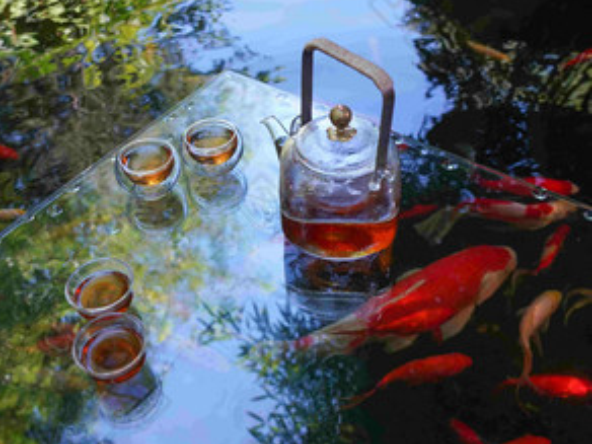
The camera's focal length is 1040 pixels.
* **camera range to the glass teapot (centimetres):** 101
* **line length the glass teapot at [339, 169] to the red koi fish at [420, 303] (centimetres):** 16
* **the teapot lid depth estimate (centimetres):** 101
